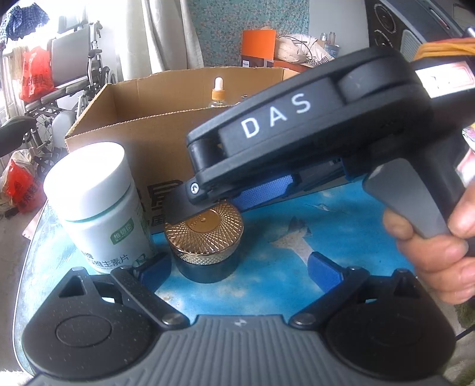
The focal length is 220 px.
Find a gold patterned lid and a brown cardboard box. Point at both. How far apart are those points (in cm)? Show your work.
Gold patterned lid: at (205, 239), depth ≈ 15.1 cm
Brown cardboard box: at (170, 103), depth ≈ 32.5 cm
Difference across the image ≈ 20.6 cm
Depth difference = 32.5 - 15.1 = 17.4 cm
Straight-line distance = √(difference across the image² + depth difference²) = √(20.6² + 17.4²) = 27.0 cm
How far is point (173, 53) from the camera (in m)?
1.040
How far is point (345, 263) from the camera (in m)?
0.191
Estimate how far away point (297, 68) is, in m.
1.252
